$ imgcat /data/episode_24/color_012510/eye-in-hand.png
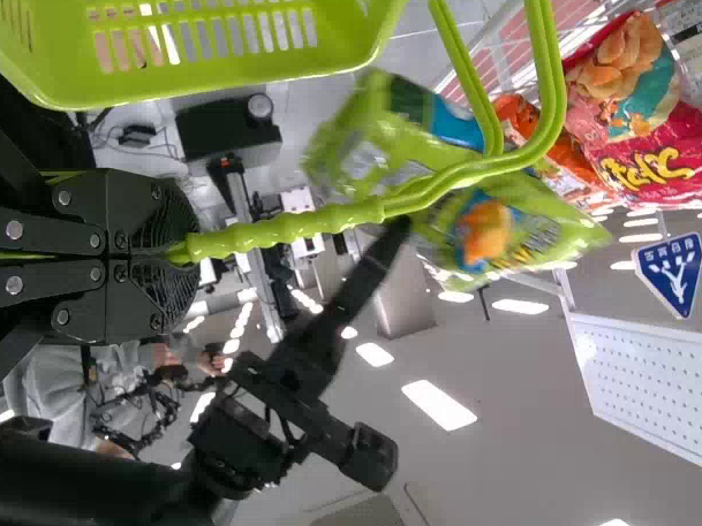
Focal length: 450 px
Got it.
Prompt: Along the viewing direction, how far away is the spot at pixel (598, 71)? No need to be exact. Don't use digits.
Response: Forty-three centimetres

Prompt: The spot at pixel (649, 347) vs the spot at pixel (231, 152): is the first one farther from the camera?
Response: No

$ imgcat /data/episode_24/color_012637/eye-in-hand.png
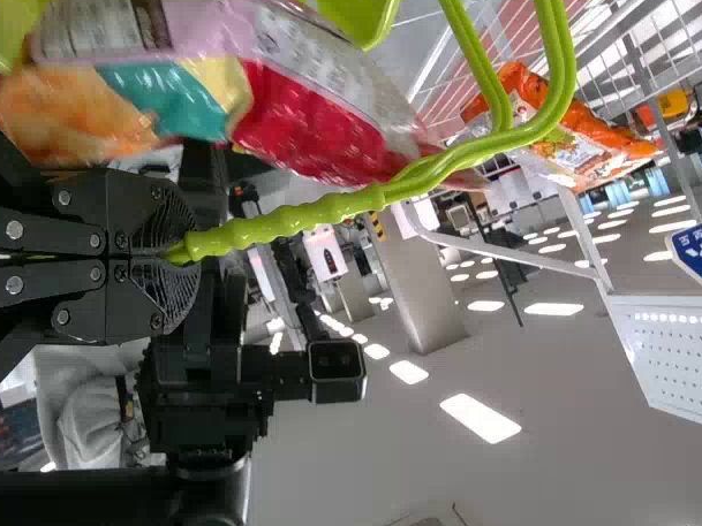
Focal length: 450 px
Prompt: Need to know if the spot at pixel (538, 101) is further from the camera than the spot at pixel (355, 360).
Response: Yes

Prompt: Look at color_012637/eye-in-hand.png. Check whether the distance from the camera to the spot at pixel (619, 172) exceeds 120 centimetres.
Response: No

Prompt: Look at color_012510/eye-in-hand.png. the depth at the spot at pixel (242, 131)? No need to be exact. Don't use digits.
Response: Two hundred seventy centimetres

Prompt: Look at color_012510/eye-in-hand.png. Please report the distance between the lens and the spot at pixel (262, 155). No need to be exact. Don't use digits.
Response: Two hundred ninety-six centimetres

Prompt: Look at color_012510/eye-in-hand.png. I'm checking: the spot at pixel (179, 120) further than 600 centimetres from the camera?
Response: No

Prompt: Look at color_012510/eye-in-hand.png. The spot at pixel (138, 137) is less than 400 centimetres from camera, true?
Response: Yes

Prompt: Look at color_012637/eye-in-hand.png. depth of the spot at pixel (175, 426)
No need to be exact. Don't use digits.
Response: Thirty-seven centimetres

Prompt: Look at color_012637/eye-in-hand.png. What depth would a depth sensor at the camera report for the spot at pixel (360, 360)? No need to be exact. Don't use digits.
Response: Thirty-seven centimetres

